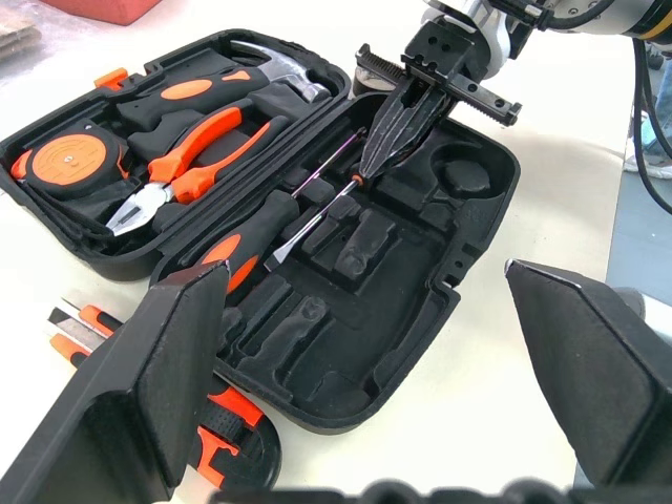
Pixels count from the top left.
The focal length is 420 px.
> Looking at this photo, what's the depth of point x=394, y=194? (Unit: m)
~0.286 meters
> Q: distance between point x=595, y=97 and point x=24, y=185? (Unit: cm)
~49.6 centimeters
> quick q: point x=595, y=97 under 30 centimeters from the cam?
nope
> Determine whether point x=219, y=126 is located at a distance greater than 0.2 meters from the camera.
yep
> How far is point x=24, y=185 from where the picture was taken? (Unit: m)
~0.248 meters
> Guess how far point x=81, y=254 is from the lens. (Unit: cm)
~22.6 centimeters
